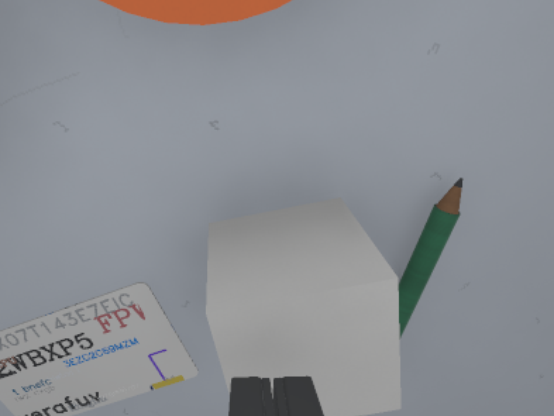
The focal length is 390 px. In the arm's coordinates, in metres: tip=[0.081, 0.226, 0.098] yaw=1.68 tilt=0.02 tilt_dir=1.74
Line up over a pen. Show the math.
Pen: pixel (416, 278)
Going straight down, the gripper lands at: (263, 350)
Error right in the image ≈ 0.063 m
Error up in the image ≈ -0.008 m, ignoring height (the point only appears above the landing spot because of the viewpoint)
Image right, in the arm's axes = (cos(yaw), sin(yaw)) = (cos(1.68), sin(1.68)) = (-0.109, 0.994)
Image up, in the arm's axes = (-sin(yaw), cos(yaw)) = (-0.994, -0.109)
Move = error right * image right + error up * image up = 0.063 * (-0.109, 0.994) + (-0.008) * (-0.994, -0.109) = (0.001, 0.063) m
Goal = tip + move = (0.081, 0.226) + (0.001, 0.063) = (0.082, 0.289) m
Distance to move = sqrt(0.001^2 + 0.063^2) = 0.063 m
Lined up before moving (within 0.02 m)? 0.063 >= 0.02, so no
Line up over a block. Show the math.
Block: pixel (306, 305)
Going straight down, the gripper lands at: (263, 350)
Error right in the image ≈ 0.011 m
Error up in the image ≈ 0.015 m
Image right, in the arm's axes = (cos(yaw), sin(yaw)) = (cos(1.68), sin(1.68)) = (-0.109, 0.994)
Image up, in the arm's axes = (-sin(yaw), cos(yaw)) = (-0.994, -0.109)
Move = error right * image right + error up * image up = 0.011 * (-0.109, 0.994) + 0.015 * (-0.994, -0.109) = (-0.016, 0.009) m
Goal = tip + move = (0.081, 0.226) + (-0.016, 0.009) = (0.065, 0.235) m
Distance to move = sqrt((-0.016)^2 + 0.009^2) = 0.018 m
Lined up before moving (within 0.02 m)? 0.018 < 0.02, so yes
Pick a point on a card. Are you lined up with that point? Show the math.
Card: pixel (81, 356)
Going straight down, the gripper lands at: (263, 350)
Error right in the image ≈ -0.069 m
Error up in the image ≈ -0.049 m
Image right, in the arm's axes = (cos(yaw), sin(yaw)) = (cos(1.68), sin(1.68)) = (-0.109, 0.994)
Image up, in the arm's axes = (-sin(yaw), cos(yaw)) = (-0.994, -0.109)
Move = error right * image right + error up * image up = -0.069 * (-0.109, 0.994) + (-0.049) * (-0.994, -0.109) = (0.056, -0.063) m
Goal = tip + move = (0.081, 0.226) + (0.056, -0.063) = (0.137, 0.163) m
Distance to move = sqrt(0.056^2 + (-0.063)^2) = 0.084 m
Lined up (within 0.02 m)? 0.084 >= 0.02, so no
